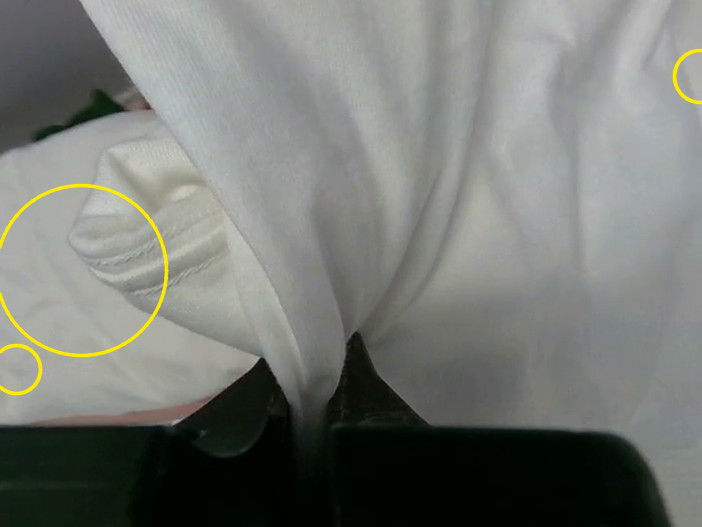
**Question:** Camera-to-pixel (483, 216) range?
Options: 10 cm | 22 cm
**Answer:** 22 cm

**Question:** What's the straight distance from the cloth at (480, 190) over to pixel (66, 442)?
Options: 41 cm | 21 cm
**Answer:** 21 cm

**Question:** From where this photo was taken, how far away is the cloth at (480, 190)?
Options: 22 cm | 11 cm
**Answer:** 22 cm

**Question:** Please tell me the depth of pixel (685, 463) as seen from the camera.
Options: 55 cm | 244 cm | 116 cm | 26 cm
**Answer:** 26 cm

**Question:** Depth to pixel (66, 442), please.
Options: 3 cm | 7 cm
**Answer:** 3 cm

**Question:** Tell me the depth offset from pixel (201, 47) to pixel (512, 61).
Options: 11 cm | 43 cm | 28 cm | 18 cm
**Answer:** 11 cm

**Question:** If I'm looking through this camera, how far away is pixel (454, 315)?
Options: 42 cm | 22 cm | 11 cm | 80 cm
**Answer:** 22 cm

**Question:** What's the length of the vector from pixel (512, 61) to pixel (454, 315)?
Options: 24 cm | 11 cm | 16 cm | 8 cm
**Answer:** 11 cm

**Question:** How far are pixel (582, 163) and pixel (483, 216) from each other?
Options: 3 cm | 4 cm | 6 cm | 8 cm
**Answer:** 6 cm

